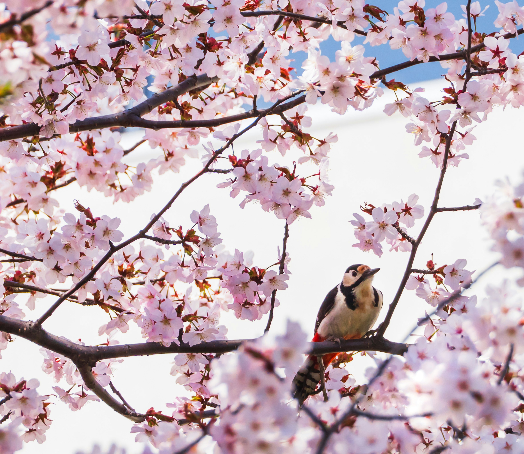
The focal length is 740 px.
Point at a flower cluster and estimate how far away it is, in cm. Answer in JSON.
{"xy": [387, 225], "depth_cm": 96.0}
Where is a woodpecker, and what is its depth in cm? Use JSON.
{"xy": [341, 322], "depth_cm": 111.8}
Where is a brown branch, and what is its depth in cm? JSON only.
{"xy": [421, 235], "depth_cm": 85.2}
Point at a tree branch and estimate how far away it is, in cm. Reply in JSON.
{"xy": [151, 221], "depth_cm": 90.7}
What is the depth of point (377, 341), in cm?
89.7
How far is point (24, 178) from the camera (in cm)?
99.9
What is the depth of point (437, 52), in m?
0.93
